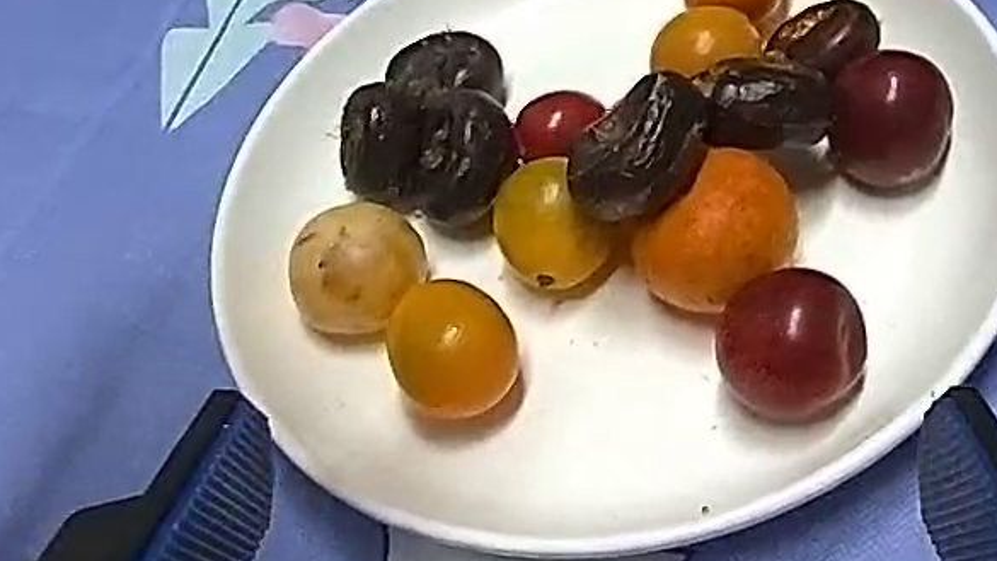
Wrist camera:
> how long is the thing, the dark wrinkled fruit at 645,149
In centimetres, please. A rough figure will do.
5 centimetres
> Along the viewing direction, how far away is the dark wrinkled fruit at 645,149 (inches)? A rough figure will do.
11 inches
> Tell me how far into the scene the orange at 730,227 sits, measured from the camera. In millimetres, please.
274 millimetres
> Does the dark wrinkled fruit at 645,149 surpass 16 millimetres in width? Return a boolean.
true
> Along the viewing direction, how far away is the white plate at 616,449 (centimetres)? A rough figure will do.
27 centimetres
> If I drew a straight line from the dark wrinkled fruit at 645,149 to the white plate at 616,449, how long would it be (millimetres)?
81 millimetres
